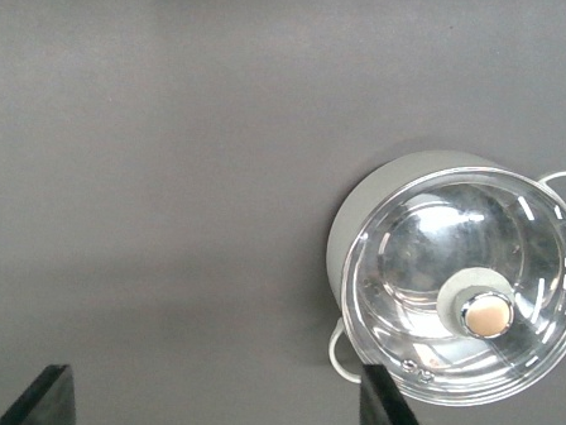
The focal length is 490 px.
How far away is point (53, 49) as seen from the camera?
21.85 inches

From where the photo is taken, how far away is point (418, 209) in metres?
0.566

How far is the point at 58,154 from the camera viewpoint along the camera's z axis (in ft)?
1.911

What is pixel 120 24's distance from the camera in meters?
0.551

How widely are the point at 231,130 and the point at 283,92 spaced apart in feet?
0.247

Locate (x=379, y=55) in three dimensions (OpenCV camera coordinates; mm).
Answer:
(109, -180, 568)

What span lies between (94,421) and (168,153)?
39.6 centimetres

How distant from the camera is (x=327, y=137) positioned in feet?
1.925

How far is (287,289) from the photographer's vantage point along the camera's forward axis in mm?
628

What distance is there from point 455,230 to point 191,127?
12.92 inches

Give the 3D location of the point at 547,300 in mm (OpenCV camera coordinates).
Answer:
(277, 92, 537)

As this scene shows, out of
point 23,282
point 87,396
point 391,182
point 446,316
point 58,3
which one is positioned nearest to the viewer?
point 446,316

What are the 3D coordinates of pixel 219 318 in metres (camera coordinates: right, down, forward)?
(-0.084, 0.138, 0.635)

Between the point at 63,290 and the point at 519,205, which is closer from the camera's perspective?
the point at 519,205

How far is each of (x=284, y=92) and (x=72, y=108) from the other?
257 millimetres

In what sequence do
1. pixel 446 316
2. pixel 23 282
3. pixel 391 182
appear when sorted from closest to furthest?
pixel 446 316, pixel 391 182, pixel 23 282

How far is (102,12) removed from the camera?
0.548 metres

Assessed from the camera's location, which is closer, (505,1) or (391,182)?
(391,182)

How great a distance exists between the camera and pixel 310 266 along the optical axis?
2.041 ft

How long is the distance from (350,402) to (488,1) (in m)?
0.519

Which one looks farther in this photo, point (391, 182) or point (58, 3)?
point (58, 3)

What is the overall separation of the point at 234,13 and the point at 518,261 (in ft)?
1.402

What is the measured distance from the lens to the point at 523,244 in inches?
22.26
